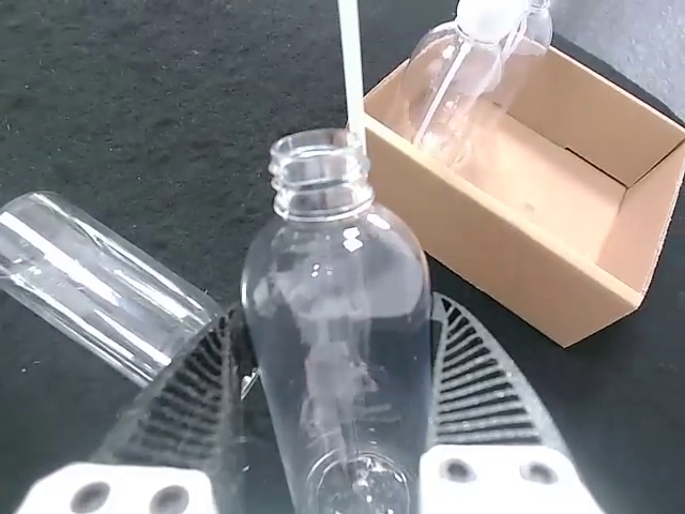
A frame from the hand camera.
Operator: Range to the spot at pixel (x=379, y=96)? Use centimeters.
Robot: around 24.3cm
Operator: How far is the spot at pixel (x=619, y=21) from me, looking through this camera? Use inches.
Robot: around 21.5in
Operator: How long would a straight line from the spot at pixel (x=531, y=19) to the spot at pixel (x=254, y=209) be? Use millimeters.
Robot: around 162mm
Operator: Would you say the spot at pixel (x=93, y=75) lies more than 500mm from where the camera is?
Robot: no
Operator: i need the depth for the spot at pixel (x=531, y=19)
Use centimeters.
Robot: around 23.2cm
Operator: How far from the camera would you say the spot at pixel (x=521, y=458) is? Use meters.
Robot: around 0.080m
